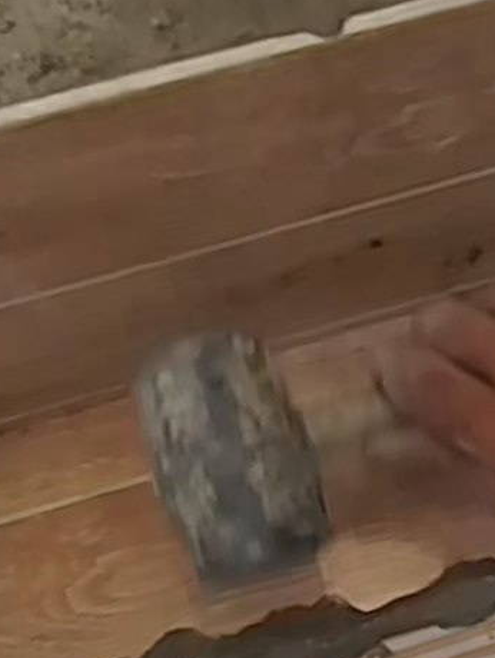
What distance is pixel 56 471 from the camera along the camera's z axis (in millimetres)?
496

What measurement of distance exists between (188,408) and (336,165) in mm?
104

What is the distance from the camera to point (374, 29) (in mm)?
323

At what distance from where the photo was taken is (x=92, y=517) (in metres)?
0.48

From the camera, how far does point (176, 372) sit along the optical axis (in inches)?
14.82

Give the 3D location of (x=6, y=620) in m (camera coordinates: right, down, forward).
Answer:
(-0.111, 0.134, 0.463)

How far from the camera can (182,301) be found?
437 mm

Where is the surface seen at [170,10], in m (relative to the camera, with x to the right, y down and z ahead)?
(-0.028, -0.120, 0.412)

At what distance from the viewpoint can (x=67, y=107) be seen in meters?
0.32

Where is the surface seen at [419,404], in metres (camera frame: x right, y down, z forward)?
(0.064, 0.028, 0.369)

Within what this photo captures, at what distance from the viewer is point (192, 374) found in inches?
14.70

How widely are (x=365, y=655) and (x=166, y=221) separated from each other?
21.4 cm

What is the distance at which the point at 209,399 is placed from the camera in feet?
1.21

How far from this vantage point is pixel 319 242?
1.399 ft

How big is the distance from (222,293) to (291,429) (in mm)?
86
